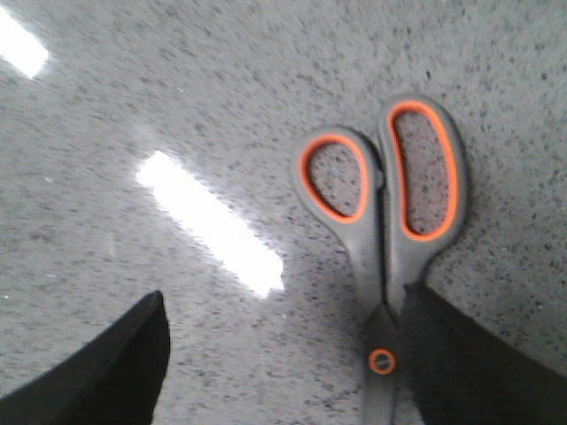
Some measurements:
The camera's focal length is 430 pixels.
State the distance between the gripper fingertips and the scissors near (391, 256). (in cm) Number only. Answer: 9.0
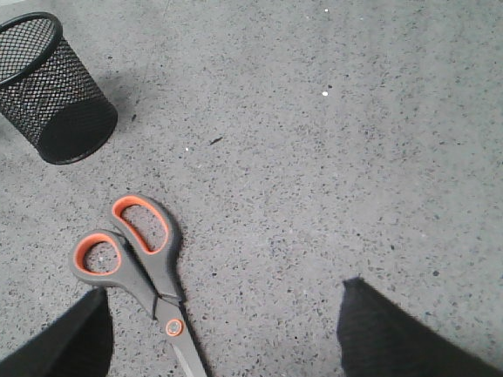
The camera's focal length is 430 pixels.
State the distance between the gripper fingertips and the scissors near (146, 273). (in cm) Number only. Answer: 18.7
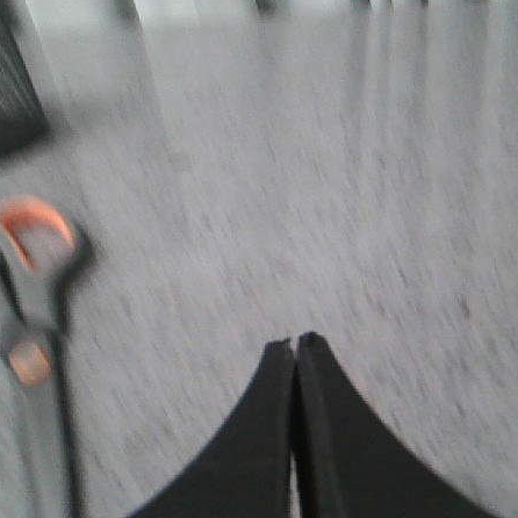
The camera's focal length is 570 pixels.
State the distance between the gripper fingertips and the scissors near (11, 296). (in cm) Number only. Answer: 16.6
